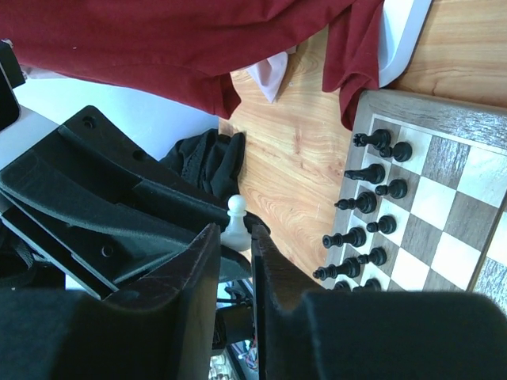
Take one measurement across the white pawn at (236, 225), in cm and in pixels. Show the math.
Actual span ≈ 2.5 cm
Edges: (236, 195), (236, 250)
Span in the image = 250 − 195 = 55 px
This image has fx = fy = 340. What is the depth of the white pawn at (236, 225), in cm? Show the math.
Depth = focal length × actual span / span in the image = 340 × 2.5 / 55 = 15.5 cm
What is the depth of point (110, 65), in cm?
33.5
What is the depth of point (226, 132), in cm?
69.8
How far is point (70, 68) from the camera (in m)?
0.330
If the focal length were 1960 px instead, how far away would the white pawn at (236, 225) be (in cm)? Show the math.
Depth = focal length × actual span / span in the image = 1960 × 2.5 / 55 = 89.1 cm
